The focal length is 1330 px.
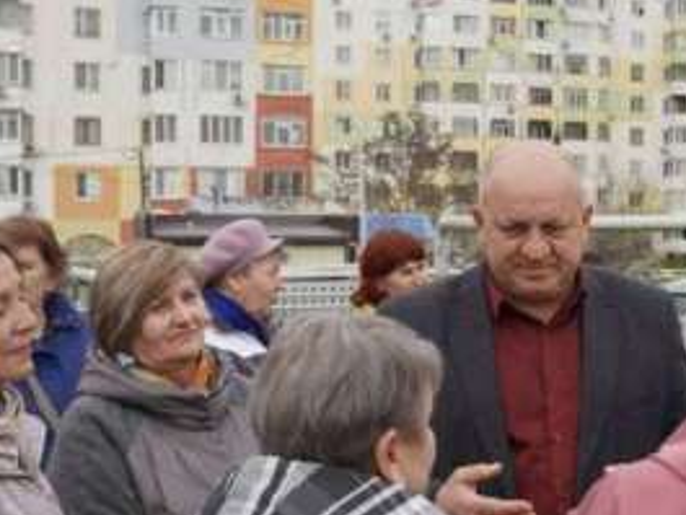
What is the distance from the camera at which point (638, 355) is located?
350 cm

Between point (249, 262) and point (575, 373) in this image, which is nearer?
point (575, 373)

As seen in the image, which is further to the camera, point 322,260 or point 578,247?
point 322,260

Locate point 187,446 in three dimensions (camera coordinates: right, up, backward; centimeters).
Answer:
(-39, -48, -346)

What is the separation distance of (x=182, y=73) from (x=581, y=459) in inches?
1872

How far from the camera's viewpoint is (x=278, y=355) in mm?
2281

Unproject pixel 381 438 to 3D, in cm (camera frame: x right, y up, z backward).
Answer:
(6, -29, -216)

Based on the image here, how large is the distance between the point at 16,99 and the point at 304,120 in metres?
11.0

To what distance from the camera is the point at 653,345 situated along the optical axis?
3534mm

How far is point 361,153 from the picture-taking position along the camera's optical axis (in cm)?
5458

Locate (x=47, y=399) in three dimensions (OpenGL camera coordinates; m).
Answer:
(-1.02, -0.50, -4.75)

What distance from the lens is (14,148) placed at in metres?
46.5

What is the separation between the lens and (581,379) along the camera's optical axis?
3.46 metres

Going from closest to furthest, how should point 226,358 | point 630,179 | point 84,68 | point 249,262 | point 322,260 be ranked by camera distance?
point 226,358, point 249,262, point 322,260, point 84,68, point 630,179

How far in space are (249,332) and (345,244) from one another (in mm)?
32607

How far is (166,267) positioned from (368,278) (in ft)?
10.1

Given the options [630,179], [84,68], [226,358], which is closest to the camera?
[226,358]

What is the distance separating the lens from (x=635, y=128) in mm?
71342

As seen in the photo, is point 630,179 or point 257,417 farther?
point 630,179

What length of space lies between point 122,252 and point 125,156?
4516 cm

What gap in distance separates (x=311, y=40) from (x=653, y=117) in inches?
1068

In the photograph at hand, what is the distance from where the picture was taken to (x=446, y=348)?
3.53m

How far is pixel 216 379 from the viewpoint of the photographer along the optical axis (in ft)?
12.7
